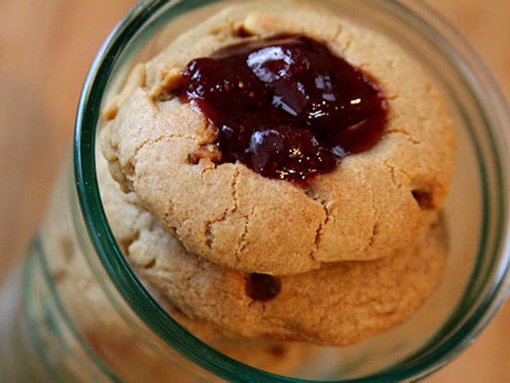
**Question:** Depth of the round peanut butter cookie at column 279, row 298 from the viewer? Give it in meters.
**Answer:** 0.197

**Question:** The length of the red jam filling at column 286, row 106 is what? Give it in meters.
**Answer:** 0.038

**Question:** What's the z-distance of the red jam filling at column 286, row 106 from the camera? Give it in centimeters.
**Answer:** 19.6

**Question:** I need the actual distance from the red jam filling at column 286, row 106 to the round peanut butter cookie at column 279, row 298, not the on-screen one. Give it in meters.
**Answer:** 0.036

